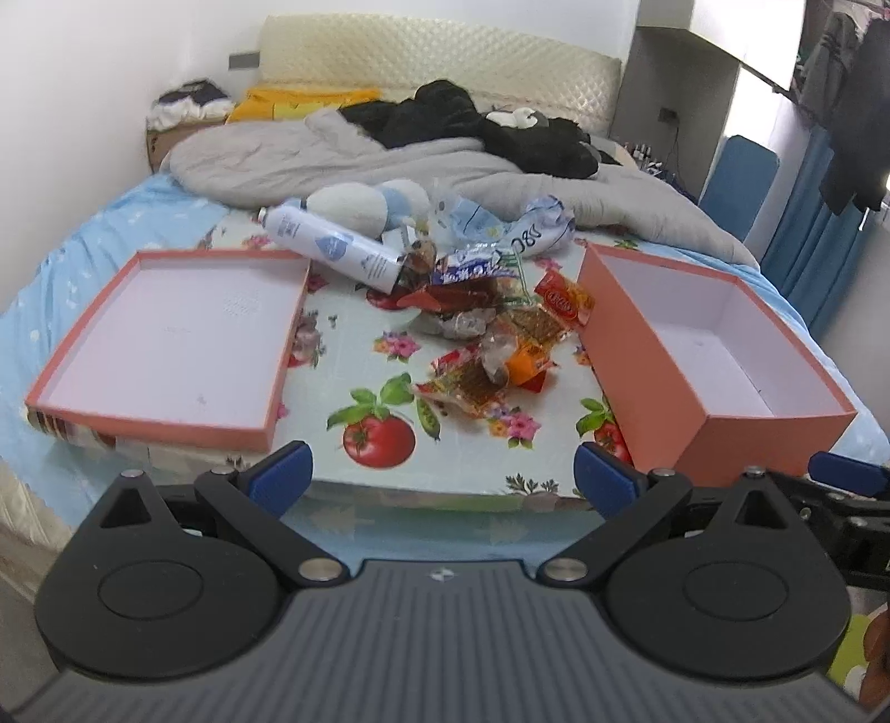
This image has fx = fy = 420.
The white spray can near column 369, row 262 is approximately 2 inches in width.
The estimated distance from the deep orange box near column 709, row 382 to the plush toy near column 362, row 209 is 23 inches.
